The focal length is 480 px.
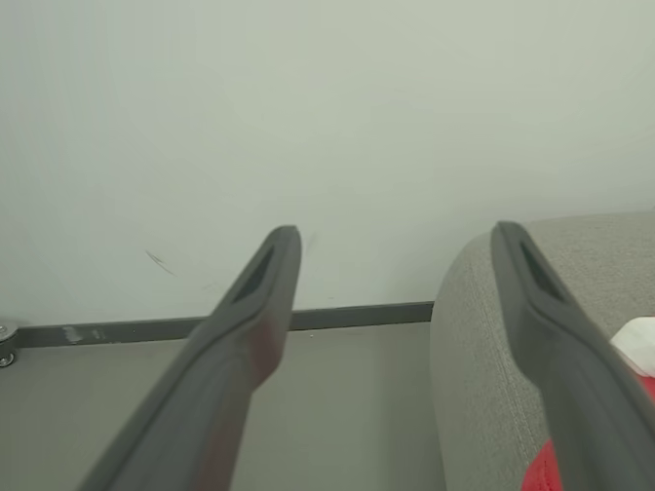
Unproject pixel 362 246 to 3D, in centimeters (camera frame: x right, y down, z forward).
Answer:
(6.1, 0.2, 85.0)

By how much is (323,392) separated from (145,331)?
1.266 feet

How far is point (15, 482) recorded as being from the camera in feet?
2.436

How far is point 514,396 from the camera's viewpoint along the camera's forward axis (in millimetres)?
362

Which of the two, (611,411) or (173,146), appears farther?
(173,146)

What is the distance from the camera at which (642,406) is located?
0.062 meters

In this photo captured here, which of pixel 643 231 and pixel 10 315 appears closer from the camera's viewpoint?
pixel 643 231

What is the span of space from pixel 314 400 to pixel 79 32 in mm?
651

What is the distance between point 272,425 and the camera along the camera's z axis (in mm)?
784

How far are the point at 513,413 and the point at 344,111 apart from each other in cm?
50.7

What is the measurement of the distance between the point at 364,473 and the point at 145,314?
20.59 inches

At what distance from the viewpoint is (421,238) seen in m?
0.834

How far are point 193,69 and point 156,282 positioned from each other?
39.8 centimetres

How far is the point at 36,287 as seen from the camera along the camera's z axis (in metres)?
0.936

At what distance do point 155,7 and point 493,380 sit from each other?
63.1cm

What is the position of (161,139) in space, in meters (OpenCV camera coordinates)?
(-0.253, -0.162, 0.769)

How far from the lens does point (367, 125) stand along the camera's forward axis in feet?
2.403

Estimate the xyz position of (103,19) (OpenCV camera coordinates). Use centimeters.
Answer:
(-30.2, -30.5, 68.4)

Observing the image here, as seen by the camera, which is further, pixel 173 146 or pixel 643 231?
pixel 173 146

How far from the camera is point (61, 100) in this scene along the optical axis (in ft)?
2.453

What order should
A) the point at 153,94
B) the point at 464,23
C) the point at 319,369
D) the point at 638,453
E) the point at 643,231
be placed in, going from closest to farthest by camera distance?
the point at 638,453 → the point at 643,231 → the point at 464,23 → the point at 153,94 → the point at 319,369

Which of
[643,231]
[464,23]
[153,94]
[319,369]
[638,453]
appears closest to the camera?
[638,453]

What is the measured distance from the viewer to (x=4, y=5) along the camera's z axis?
2.244 ft
